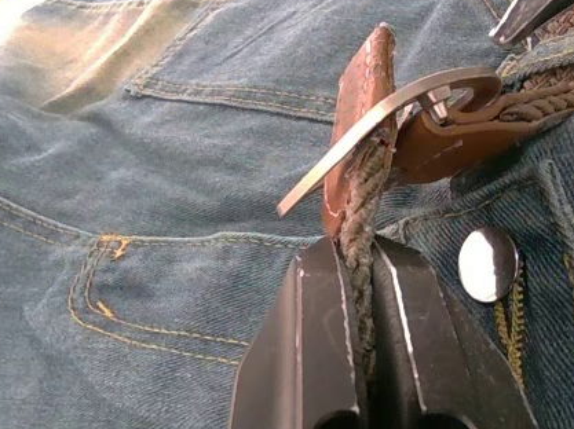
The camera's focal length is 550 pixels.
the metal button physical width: 14 mm
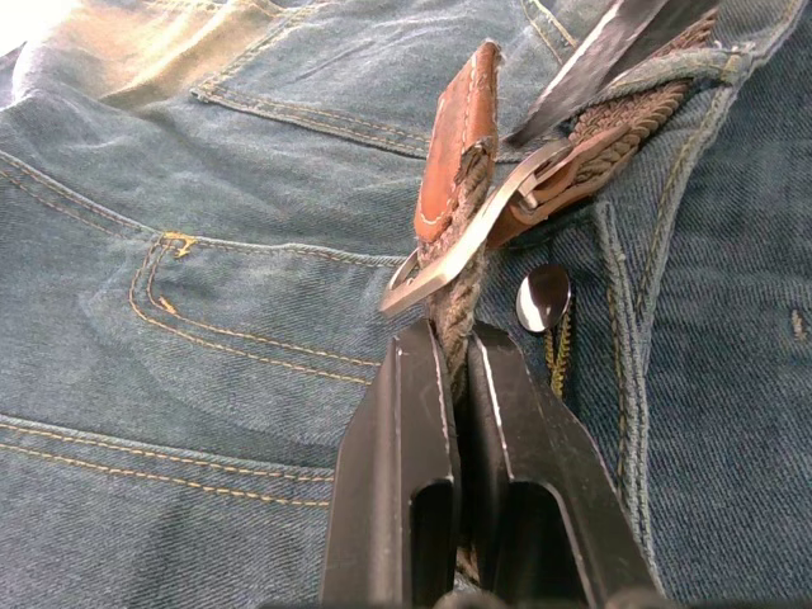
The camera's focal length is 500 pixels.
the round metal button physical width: 12 mm
